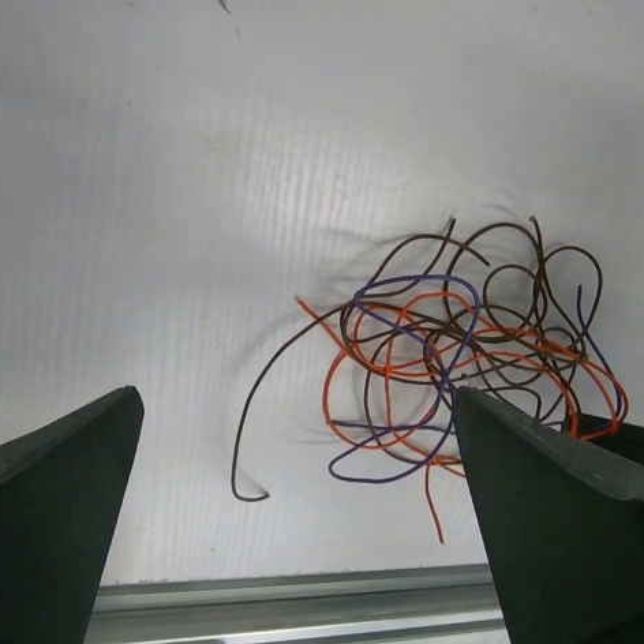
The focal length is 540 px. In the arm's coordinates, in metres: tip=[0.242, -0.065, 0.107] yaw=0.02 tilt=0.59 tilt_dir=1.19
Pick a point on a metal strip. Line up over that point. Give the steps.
Metal strip: pixel (268, 614)
Going straight down, the gripper lands at: (221, 309)
Error right in the picture ≈ 0.022 m
Error up in the picture ≈ -0.194 m
Picture right, in the arm's axes = (cos(yaw), sin(yaw)) = (cos(0.02), sin(0.02)) = (1.000, 0.020)
Picture up, in the arm's axes = (-sin(yaw), cos(yaw)) = (-0.020, 1.000)
Move = error right · picture right + error up · picture up = 0.022 · (1.000, 0.020) + (-0.194) · (-0.020, 1.000) = (0.026, -0.194) m
New position = tip + move = (0.242, -0.065) + (0.026, -0.194) = (0.268, -0.259) m
Length of the move = √(0.026² + (-0.194)²) = 0.196 m
Lined up before moving (within 0.02 m)? 0.196 ≥ 0.02, so no
